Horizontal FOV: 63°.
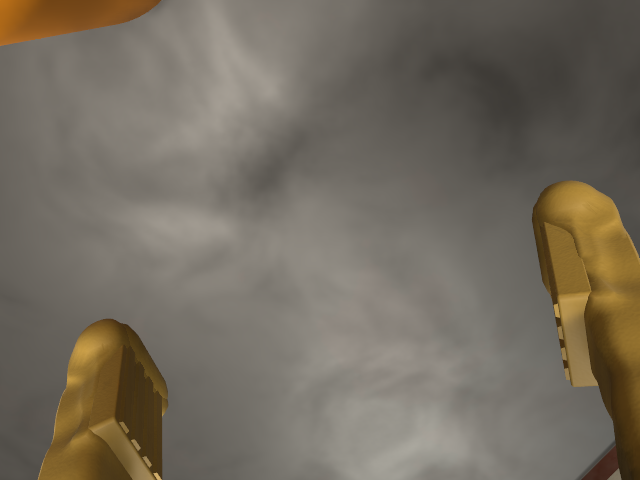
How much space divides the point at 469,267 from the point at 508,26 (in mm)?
97

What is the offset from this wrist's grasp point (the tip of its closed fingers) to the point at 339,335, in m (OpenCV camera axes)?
(0.005, 0.029, 0.107)

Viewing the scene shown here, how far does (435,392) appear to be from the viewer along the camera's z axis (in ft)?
0.843

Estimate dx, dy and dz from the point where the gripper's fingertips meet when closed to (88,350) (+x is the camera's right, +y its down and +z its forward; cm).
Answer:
(-5.9, 1.1, -1.0)

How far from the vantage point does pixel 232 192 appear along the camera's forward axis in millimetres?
211

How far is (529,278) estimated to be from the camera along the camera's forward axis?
0.753 ft

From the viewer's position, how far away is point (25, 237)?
0.218 meters

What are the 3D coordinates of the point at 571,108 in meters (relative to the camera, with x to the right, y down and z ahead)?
(0.095, -0.050, 0.198)

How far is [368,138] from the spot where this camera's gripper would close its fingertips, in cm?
8.7

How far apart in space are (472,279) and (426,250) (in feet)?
0.085

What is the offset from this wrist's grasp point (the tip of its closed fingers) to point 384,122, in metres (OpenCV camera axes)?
(0.021, -0.060, 0.064)

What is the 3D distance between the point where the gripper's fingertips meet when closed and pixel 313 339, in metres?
0.112

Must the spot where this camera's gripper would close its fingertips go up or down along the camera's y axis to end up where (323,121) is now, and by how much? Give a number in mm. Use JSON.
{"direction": "up", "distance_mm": 60}

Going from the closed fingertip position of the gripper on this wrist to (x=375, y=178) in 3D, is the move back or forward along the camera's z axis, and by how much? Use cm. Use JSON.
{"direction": "forward", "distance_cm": 7.4}

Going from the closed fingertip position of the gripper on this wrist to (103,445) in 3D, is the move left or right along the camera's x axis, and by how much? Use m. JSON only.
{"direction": "left", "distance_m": 0.046}

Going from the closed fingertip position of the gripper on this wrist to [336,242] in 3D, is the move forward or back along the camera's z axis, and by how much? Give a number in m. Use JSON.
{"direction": "forward", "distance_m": 0.086}

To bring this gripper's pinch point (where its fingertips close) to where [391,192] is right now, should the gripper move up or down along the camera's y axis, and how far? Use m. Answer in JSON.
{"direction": "up", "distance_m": 0.034}

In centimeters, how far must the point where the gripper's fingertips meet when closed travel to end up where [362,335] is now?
11.2

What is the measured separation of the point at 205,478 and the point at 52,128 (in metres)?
0.193

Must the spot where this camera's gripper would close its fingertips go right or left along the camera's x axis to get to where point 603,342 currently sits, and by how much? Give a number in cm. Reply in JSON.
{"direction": "right", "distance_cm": 4.1}
